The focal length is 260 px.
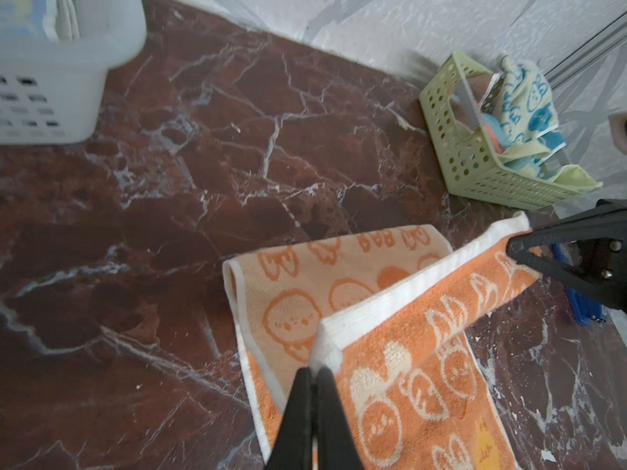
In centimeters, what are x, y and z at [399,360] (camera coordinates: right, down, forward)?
(4.3, 5.8, 13.0)

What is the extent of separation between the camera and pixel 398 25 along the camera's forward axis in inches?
16.94

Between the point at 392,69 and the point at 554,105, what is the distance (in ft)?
1.491

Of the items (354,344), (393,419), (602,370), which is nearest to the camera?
(354,344)

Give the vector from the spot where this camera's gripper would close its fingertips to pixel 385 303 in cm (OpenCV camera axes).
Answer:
(3.5, -1.9, 3.5)

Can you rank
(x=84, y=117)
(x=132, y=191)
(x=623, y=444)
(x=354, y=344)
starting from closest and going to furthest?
(x=354, y=344) → (x=84, y=117) → (x=132, y=191) → (x=623, y=444)

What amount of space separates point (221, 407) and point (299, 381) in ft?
0.436

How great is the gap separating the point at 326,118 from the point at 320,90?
0.044 m

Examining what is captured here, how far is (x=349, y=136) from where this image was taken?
1.154ft

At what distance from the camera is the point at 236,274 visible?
0.205 metres

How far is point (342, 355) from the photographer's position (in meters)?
0.105

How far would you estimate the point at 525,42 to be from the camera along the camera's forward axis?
52.6 cm

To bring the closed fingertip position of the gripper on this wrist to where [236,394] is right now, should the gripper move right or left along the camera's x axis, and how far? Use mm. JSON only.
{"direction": "left", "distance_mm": 55}

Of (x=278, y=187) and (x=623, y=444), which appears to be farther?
(x=623, y=444)

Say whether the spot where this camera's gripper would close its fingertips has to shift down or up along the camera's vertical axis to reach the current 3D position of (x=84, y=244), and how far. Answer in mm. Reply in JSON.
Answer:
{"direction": "up", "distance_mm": 44}

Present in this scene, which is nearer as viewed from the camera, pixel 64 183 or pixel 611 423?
pixel 64 183

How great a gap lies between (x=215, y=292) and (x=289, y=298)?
58 mm

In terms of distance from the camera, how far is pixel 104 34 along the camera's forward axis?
0.127 m

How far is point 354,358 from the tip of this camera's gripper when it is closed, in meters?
0.024

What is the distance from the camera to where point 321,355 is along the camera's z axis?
0.322 ft

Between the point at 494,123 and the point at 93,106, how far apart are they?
0.511m

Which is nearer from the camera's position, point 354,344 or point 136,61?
point 354,344

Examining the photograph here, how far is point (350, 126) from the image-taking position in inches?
14.18

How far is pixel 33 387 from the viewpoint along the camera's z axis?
0.148 m

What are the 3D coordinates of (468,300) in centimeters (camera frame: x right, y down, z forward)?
(11.3, 4.5, 19.2)

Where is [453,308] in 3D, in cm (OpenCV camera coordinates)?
(9.4, 4.6, 17.6)

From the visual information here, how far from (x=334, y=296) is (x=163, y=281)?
5.36 inches
